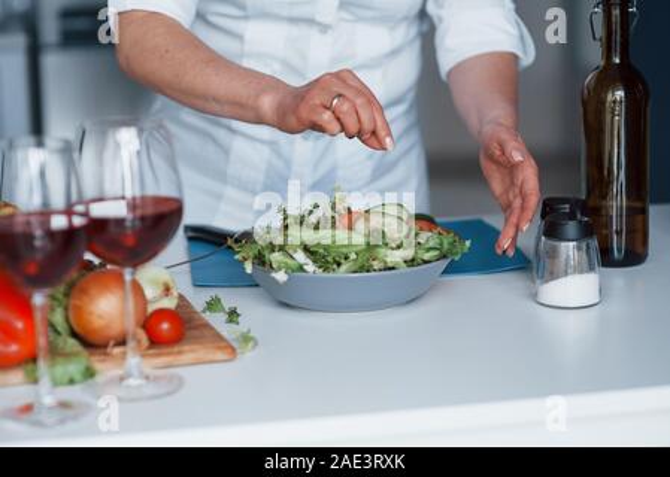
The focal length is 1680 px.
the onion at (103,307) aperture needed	6.6 centimeters
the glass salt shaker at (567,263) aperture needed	6.1 centimeters
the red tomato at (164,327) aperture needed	3.6 centimeters
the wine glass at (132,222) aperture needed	7.1 centimeters
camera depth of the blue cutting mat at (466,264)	178.8 centimeters
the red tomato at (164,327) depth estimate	148.4 centimeters
